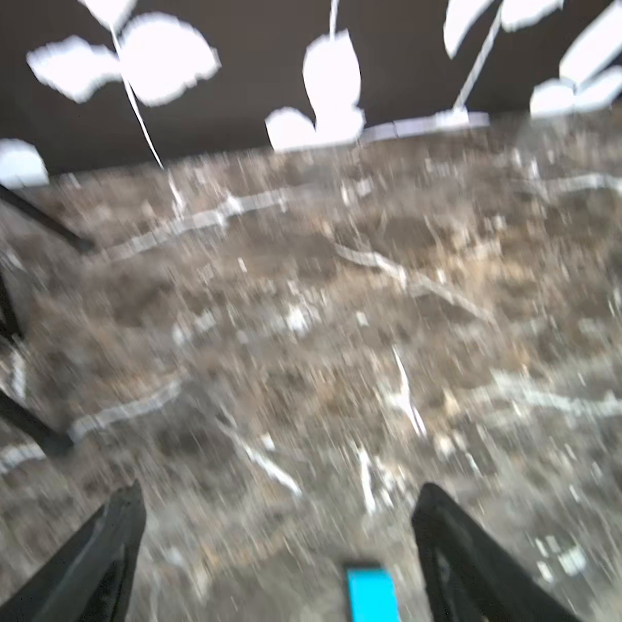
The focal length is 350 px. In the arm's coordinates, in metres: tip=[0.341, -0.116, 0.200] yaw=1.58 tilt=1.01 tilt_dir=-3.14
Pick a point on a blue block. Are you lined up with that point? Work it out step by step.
Blue block: pixel (371, 586)
Where the gripper would land if it went straight down: (271, 514)
Gap right in the image ~ 0.067 m
Gap up in the image ~ -0.040 m
Image right, in the arm's axes = (cos(yaw), sin(yaw)) = (cos(1.58), sin(1.58)) = (-0.009, 1.000)
Image up, in the arm's axes = (-sin(yaw), cos(yaw)) = (-1.000, -0.009)
Move = gap right * image right + gap up * image up = 0.067 * (-0.009, 1.000) + (-0.040) * (-1.000, -0.009) = (0.039, 0.067) m
New position = tip + move = (0.341, -0.116) + (0.039, 0.067) = (0.380, -0.049) m
Distance to move = sqrt(0.039**2 + 0.067**2) = 0.078 m
Lined up (within 0.02 m)? 0.078 >= 0.02, so no
